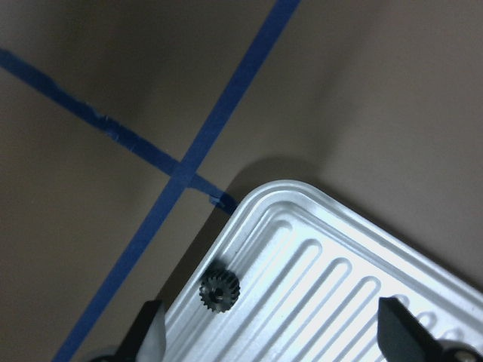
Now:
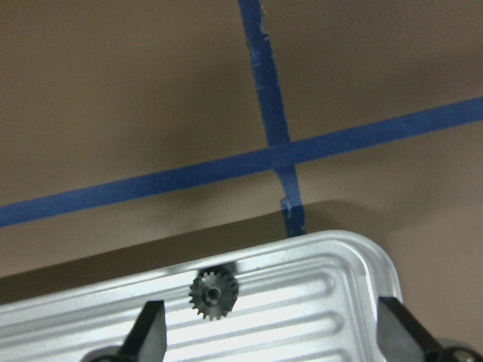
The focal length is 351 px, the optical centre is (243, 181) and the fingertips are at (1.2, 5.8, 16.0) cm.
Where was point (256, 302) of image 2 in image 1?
[254, 276]
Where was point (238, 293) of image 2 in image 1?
[237, 278]
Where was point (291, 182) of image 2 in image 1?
[205, 185]
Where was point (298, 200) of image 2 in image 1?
[219, 192]
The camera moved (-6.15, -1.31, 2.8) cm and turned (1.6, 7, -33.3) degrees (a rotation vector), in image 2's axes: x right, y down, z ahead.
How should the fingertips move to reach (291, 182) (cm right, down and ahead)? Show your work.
In image 1: (205, 185)
Lens distortion: small
Corrected for the turn = (205, 185) rotated by (-1.6, -7, 33.3) degrees = (165, 160)
Shift in x = 165 - 291 = -126 px
Pixels from centre = 165 - 243 = -78 px
Depth = (focal length * move right - pixels from centre * move ahead) / shift = (351 * (-6.15) - (-78) * 2.8) / (-126) = (-2158.65 - (-218.4)) / (-126) = -1940.25 / (-126) = 15.4 cm
Right of the camera = (x - centre x) * depth / focal length = (291 - 243) * 15.4 / 351 = 2.1 cm
Down from the camera = (y - centre y) * depth / focal length = (182 - 181) * 15.4 / 351 = 0.0 cm
From the fingertips = (right, down, depth) - fingertips = (2.1, 0.0, 15.4) - (1.2, 5.8, 16.0) = (0.9, -5.8, -0.6) cm
Is that point where the fingertips would close? no
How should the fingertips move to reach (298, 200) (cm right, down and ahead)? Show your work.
In image 1: (219, 192)
Lens distortion: small
Corrected for the turn = (219, 192) rotated by (-1.6, -7, 33.3) degrees = (173, 174)
Shift in x = 173 - 298 = -125 px
Pixels from centre = 173 - 243 = -70 px
Depth = (focal length * move right - pixels from centre * move ahead) / shift = (351 * (-6.15) - (-70) * 2.8) / (-125) = (-2158.65 - (-196)) / (-125) = -1962.65 / (-125) = 15.7 cm
Right of the camera = (x - centre x) * depth / focal length = (298 - 243) * 15.7 / 351 = 2.5 cm
Down from the camera = (y - centre y) * depth / focal length = (200 - 181) * 15.7 / 351 = 0.8 cm
From the fingertips = (right, down, depth) - fingertips = (2.5, 0.8, 15.7) - (1.2, 5.8, 16.0) = (1.3, -5.0, -0.3) cm
Is that point where the fingertips would close? no
